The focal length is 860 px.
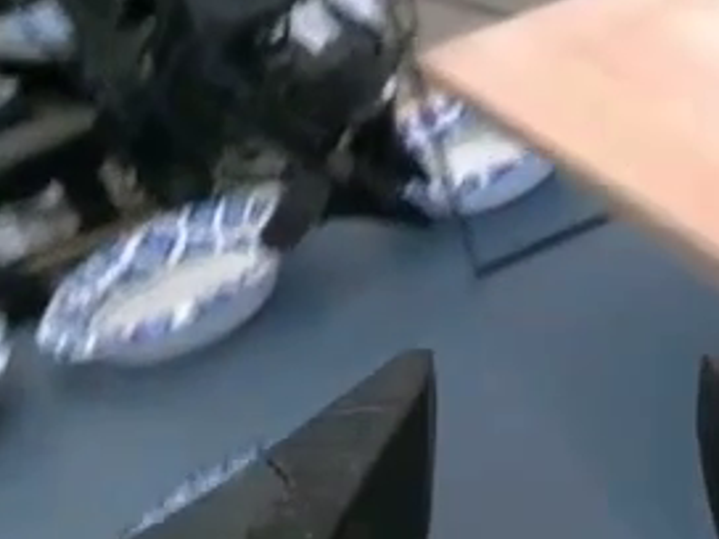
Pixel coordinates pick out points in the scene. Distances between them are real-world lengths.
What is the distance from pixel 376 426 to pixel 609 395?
1.099ft

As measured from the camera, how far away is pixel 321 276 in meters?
0.617

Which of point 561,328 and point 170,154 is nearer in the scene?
point 561,328

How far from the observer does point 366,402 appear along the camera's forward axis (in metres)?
0.090

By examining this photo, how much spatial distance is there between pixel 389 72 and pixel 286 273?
16.6 cm

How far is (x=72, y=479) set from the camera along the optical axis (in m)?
0.504

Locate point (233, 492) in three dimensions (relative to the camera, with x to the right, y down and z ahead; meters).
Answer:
(-0.010, 0.018, 0.072)

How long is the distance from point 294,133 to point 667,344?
271 mm

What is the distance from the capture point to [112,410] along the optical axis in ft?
1.833

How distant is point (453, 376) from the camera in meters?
0.456

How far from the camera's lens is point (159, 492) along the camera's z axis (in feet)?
1.519

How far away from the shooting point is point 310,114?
559 millimetres

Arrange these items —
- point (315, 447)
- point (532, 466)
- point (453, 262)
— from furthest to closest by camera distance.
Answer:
point (453, 262), point (532, 466), point (315, 447)

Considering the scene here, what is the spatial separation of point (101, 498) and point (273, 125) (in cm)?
23.9

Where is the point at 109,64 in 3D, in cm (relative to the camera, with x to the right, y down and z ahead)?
(-16.2, -13.6, 59.5)

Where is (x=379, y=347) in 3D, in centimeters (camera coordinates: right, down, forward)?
(1.4, 4.5, 51.1)

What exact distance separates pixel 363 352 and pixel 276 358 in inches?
2.42

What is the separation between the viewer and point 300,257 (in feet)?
2.144

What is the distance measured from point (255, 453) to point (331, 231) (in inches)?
9.85

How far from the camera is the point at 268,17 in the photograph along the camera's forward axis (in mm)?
516

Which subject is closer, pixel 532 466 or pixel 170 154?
pixel 532 466

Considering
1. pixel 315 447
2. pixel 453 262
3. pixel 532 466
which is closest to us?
pixel 315 447

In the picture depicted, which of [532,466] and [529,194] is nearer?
[532,466]
